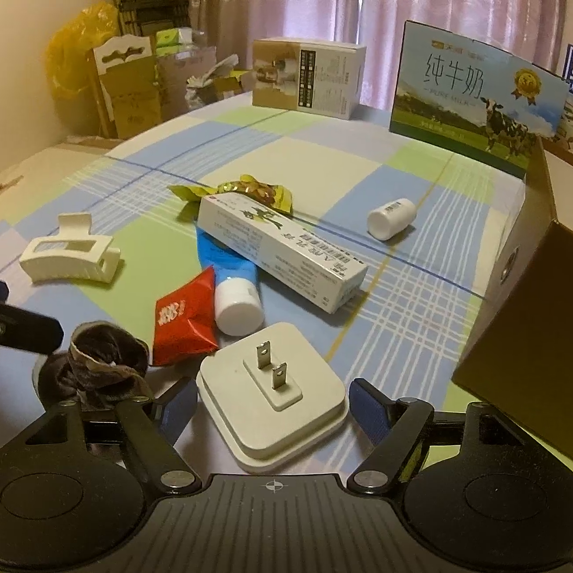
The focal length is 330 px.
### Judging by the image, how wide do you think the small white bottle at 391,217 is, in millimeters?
27 mm.

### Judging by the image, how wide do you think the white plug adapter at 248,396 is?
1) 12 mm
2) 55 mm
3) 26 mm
2

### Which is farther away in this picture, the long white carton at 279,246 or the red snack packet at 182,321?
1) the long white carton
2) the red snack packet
1

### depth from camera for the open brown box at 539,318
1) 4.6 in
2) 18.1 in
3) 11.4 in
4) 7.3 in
1

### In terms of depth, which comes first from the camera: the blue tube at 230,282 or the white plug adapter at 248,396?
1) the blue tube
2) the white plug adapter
2

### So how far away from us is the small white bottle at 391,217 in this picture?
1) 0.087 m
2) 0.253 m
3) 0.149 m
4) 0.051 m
2

